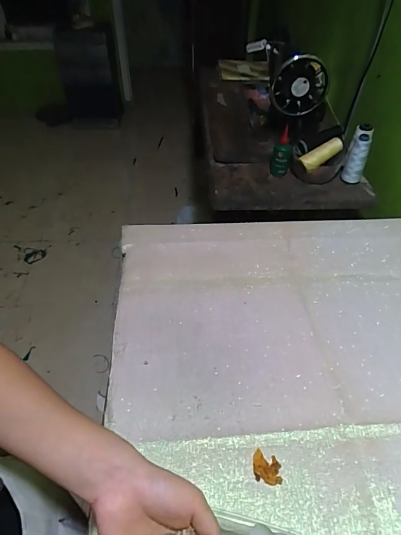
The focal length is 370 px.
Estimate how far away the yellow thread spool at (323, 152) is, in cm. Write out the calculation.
Endpoints: (303, 165), (342, 142)
Real size: about 10.9 cm
Apparent size = sqrt((342 - 303)^2 + (165 - 142)^2) = 45 px
Depth = focal length * real size / apparent size = 370 * 10.9 / 45 = 89.6 cm
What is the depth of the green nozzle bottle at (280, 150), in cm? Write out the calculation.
Endpoints: (287, 124), (277, 177)
Real size: about 13.0 cm
Apparent size = sqrt((287 - 277)^2 + (177 - 124)^2) = 54 px
Depth = focal length * real size / apparent size = 370 * 13.0 / 54 = 89.1 cm
